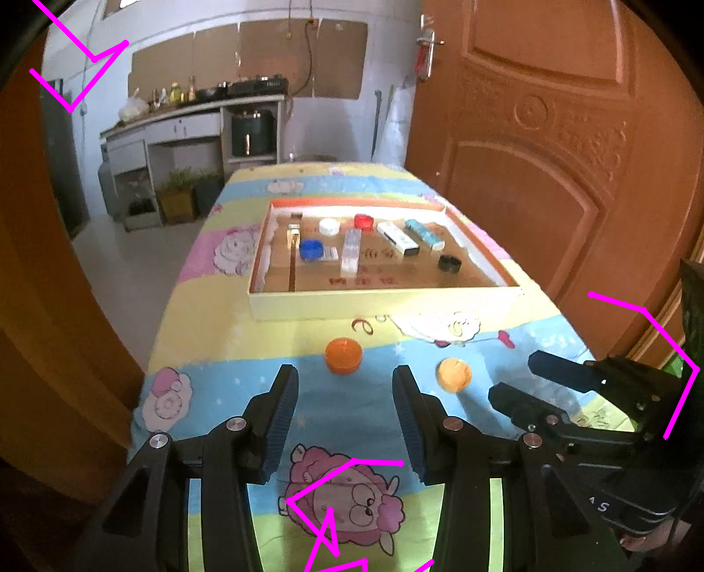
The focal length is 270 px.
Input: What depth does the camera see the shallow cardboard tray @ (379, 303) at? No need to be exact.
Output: ~26 cm
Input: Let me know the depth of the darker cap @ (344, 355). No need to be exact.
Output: ~22 cm
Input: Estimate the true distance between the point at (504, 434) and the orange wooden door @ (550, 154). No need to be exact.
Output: ~60 cm
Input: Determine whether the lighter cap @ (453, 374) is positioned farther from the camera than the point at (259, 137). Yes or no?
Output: no
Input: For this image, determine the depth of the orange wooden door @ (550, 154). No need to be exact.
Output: ~41 cm
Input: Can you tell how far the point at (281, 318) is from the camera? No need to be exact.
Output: ~25 cm
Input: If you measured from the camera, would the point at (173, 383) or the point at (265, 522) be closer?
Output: the point at (265, 522)
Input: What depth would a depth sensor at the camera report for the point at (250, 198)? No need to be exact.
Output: ~49 cm
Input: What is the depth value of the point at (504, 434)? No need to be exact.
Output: ~18 cm
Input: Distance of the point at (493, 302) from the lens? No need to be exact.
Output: ~28 cm
